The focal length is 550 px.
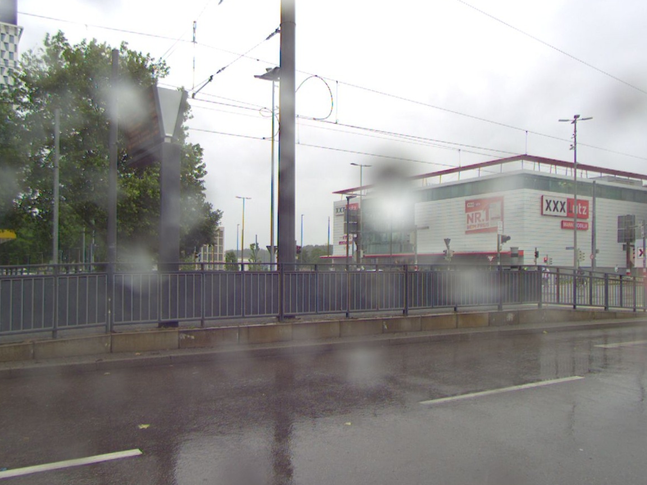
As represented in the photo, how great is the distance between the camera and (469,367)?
11969 mm

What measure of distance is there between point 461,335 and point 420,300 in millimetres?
1020

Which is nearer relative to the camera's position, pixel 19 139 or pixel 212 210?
pixel 19 139

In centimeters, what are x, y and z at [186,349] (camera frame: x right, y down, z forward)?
(-197, 147, 775)

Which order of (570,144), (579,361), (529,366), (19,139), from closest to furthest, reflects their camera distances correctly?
(529,366) < (579,361) < (19,139) < (570,144)

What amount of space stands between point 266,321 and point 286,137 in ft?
10.3

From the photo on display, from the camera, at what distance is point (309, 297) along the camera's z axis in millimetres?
9576

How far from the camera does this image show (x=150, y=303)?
787 centimetres

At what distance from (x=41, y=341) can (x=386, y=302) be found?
6.15 m

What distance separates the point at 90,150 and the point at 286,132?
98.6 ft

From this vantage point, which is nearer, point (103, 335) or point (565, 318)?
point (103, 335)

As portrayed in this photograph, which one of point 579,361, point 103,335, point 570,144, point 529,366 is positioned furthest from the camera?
point 570,144

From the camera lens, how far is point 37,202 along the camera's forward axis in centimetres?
3298

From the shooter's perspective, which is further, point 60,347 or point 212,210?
point 212,210

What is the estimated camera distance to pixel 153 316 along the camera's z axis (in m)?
7.95

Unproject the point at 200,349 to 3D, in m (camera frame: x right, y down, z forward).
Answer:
(-1.77, 1.47, 7.75)

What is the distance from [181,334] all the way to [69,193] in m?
32.1

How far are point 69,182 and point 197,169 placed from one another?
9.23 meters

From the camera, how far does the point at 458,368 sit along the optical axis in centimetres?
1173

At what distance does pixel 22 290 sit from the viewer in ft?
22.6

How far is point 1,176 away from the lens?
99.4ft

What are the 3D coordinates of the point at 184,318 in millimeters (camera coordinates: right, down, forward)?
(-2205, 1161, 8546)

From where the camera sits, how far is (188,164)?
3786 centimetres
